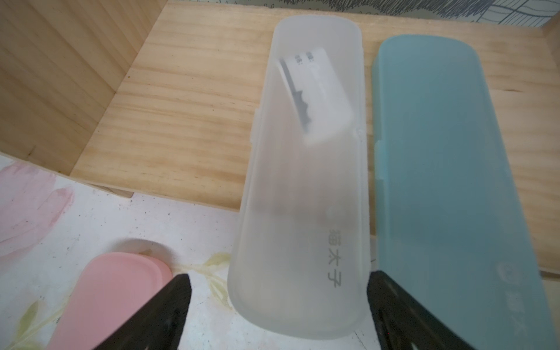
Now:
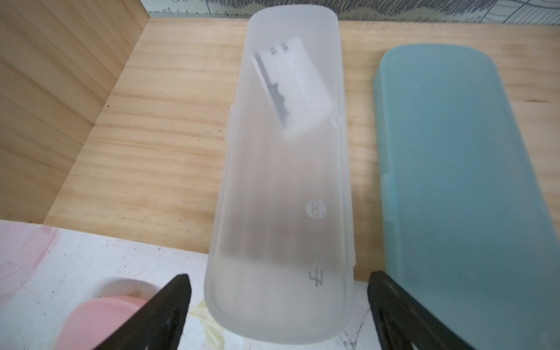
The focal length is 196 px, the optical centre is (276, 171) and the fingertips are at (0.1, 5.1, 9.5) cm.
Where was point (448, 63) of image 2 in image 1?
[438, 52]
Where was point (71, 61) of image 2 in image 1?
[101, 31]
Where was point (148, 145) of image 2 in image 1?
[167, 112]
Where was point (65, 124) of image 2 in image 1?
[92, 88]
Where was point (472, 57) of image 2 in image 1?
[458, 48]
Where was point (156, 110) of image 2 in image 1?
[174, 82]
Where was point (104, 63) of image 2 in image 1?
[127, 37]
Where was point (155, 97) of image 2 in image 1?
[172, 71]
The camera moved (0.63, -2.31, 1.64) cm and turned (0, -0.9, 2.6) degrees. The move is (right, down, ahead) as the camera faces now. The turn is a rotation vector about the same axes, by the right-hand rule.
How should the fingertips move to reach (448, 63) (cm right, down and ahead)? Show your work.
In image 1: (438, 52)
Lens distortion: small, but non-square pixels can throw off triangulation
Estimated depth ≈ 13.6 cm
Right of the camera ≈ 12.0 cm
Down from the camera ≈ -7.0 cm
Offset = (right, down, depth) - fingertips = (12.0, -7.0, 13.6) - (0.1, 5.1, 9.5) = (11.9, -12.1, 4.1) cm
If I closed now, would that point be between the fingertips? no
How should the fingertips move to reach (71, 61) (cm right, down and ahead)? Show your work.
In image 1: (101, 31)
Lens distortion: small
With the camera's turn undone = (101, 31) rotated by (0, 0.9, -2.6) degrees = (100, 41)
Parallax in x = 100 - 71 = 29 px
Pixels from centre = 100 - 276 = -176 px
Depth = (focal length × move right - pixels from centre × move ahead) / parallax = (196 × 0.63 - (-176) × 1.64) / 29 = (123.48 - (-288.64)) / 29 = 412.12 / 29 = 14.2 cm
Right of the camera ≈ -14.9 cm
Down from the camera ≈ -7.4 cm
Offset = (right, down, depth) - fingertips = (-14.9, -7.4, 14.2) - (0.1, 5.1, 9.5) = (-15.0, -12.5, 4.7) cm
If I closed now, would that point be between the fingertips? no
